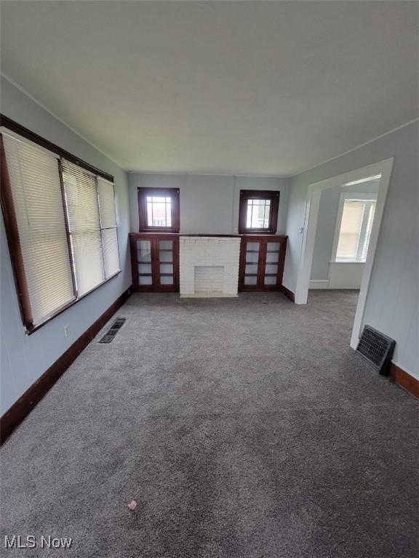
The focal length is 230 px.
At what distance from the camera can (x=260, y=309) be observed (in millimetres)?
4254

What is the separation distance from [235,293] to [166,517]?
13.2 ft

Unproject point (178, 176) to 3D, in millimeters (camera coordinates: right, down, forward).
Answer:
(-646, -2150, 4762)

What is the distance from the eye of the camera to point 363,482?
4.62ft

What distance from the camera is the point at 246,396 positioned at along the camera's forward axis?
2107mm

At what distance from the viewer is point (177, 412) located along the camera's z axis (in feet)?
6.25

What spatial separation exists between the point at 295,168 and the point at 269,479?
4369 mm

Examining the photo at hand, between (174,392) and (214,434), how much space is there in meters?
0.56

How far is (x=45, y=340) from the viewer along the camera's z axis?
2082mm

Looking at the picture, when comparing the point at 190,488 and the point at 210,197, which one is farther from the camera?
the point at 210,197

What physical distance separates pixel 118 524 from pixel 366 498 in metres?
1.40

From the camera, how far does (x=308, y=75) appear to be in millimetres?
1480

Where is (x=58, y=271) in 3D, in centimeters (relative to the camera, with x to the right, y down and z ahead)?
(-148, -7, 224)

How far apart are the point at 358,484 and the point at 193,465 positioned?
40.1 inches

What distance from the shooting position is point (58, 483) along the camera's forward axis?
4.48ft

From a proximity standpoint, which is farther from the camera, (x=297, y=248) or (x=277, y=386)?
(x=297, y=248)

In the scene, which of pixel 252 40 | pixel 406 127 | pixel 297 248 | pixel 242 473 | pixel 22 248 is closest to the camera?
pixel 252 40

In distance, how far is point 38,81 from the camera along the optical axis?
5.41 ft

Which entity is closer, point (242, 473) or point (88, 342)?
point (242, 473)

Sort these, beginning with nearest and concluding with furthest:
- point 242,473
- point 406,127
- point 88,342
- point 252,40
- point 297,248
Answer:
point 252,40, point 242,473, point 406,127, point 88,342, point 297,248

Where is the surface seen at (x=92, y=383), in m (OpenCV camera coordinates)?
(-1.15, 1.02, 2.23)

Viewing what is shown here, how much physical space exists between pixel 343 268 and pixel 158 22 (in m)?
5.63

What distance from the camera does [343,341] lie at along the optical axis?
3.12m
